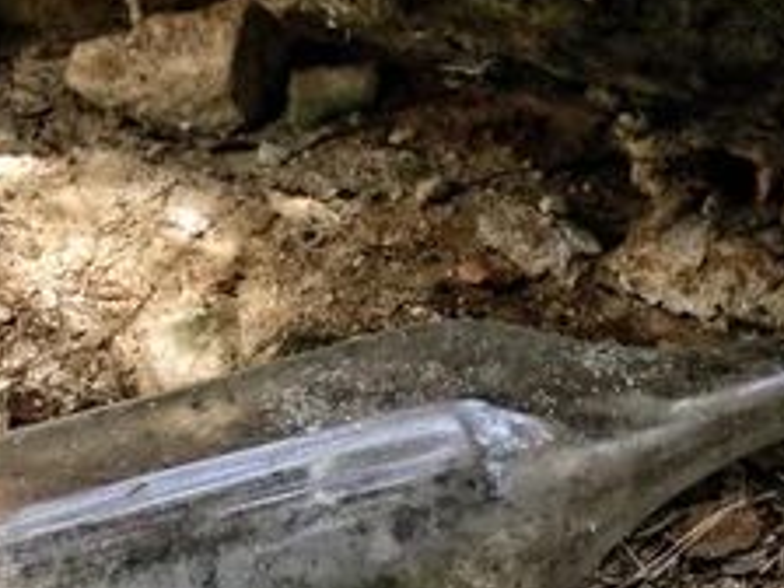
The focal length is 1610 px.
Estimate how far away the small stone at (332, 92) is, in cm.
52.1
